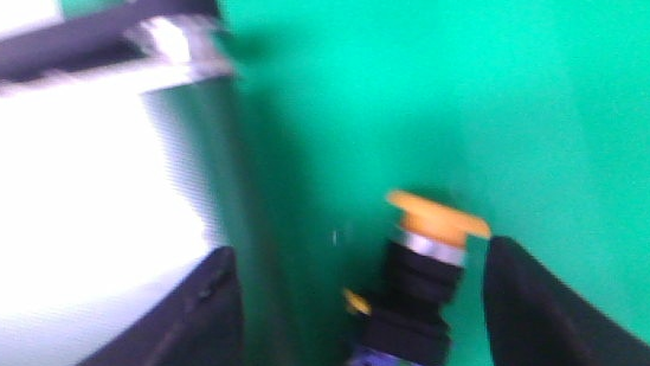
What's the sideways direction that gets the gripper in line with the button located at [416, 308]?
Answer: right
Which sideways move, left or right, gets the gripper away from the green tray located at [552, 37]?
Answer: left
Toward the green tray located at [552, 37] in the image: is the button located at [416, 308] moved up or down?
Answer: up
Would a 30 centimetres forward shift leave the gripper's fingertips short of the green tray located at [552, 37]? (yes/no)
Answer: no
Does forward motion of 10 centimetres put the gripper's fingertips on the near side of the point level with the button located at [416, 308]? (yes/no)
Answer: no
